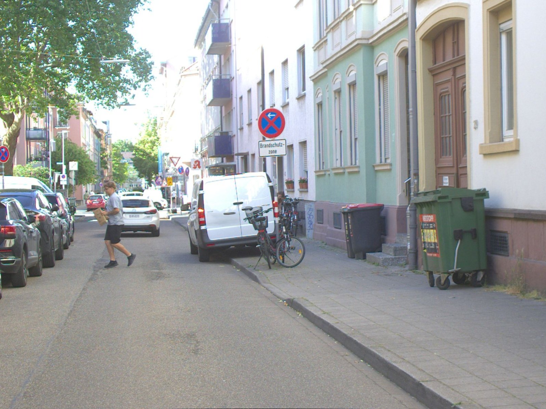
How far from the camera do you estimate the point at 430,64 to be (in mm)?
19773

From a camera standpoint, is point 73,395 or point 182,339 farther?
point 182,339

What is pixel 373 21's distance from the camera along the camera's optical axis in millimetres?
23914

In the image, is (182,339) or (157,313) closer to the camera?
(182,339)

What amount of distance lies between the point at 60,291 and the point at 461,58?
7.43 metres

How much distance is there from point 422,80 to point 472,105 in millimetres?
2134

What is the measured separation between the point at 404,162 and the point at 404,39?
7.62 feet

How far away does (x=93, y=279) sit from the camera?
21.2 m

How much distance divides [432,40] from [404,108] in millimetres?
2713

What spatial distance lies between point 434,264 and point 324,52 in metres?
16.5

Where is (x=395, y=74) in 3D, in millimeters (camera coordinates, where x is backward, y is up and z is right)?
(-23397, 2578, 2453)

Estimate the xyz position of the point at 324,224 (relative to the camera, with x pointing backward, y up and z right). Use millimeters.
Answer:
(-32097, -554, 1418)

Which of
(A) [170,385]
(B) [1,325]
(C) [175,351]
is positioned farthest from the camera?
(B) [1,325]

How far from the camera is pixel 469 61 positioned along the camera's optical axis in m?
17.9

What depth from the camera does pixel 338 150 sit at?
30055mm

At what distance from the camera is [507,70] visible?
1611 centimetres

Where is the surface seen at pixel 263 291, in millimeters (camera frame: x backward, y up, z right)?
(-18194, -1353, -151)

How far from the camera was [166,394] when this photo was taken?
9015 mm

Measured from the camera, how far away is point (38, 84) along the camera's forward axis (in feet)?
225

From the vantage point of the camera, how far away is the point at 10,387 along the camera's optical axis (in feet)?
30.7

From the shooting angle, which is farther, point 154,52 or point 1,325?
point 154,52

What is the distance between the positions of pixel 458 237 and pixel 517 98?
215 cm

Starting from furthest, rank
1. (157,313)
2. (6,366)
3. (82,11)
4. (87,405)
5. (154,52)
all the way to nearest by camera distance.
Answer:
(154,52), (82,11), (157,313), (6,366), (87,405)
